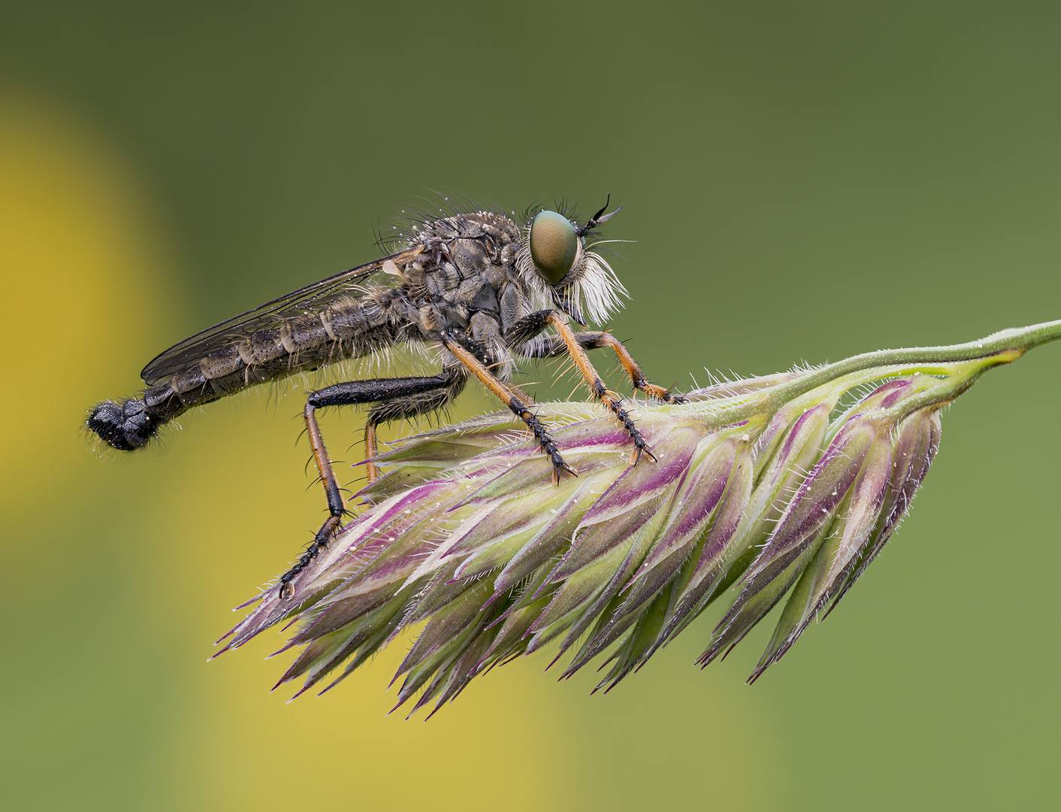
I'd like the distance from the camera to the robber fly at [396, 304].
Approximately 3.0 centimetres.
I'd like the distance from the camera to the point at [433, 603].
Approximately 2.1 centimetres.
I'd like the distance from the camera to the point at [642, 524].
Approximately 2.1 centimetres.
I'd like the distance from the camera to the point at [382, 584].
Approximately 2.1 centimetres.
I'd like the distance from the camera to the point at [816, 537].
Approximately 2.1 centimetres.
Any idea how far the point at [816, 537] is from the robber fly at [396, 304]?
That's roughly 1.4 centimetres.
